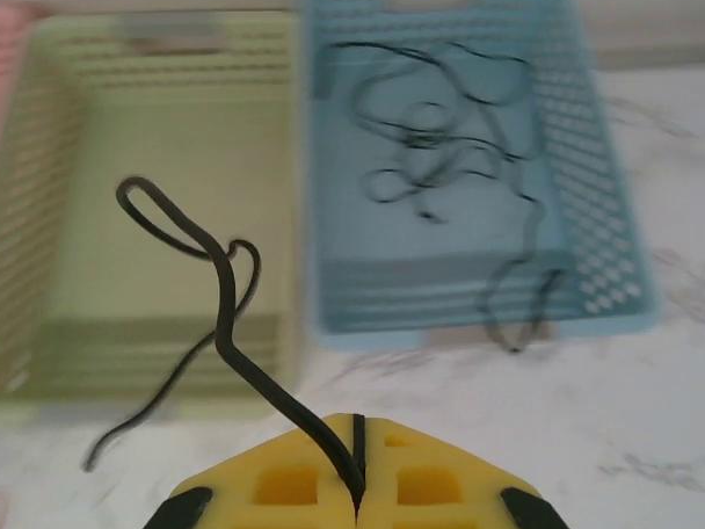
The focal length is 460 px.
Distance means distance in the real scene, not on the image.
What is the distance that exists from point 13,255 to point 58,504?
6.89 inches

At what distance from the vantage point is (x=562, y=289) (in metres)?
0.352

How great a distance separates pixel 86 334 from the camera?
34.8 cm

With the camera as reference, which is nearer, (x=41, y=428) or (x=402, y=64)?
(x=41, y=428)

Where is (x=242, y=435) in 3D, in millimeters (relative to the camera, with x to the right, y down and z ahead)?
(-78, 122, 325)

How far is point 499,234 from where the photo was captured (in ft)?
1.206

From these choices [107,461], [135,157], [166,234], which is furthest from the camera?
[135,157]

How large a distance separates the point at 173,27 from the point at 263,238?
17.5 centimetres

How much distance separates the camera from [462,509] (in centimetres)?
6.0

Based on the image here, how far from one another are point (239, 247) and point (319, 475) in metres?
0.314

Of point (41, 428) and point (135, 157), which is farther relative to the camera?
point (135, 157)

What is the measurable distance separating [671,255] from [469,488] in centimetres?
38.5

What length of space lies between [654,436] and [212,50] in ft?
1.450

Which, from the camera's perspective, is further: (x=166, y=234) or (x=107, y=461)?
(x=166, y=234)

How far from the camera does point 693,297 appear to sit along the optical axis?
35.2cm

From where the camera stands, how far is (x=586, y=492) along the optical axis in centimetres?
30.9

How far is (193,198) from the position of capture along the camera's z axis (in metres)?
0.384

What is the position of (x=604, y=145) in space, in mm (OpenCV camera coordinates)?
(170, -80, 306)

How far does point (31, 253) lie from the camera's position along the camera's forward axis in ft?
1.107

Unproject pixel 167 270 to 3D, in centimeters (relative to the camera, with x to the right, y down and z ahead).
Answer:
(-14.7, 0.5, 36.4)

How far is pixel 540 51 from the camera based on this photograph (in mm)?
384

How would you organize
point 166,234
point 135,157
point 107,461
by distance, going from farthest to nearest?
point 135,157, point 166,234, point 107,461

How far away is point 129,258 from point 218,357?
113mm
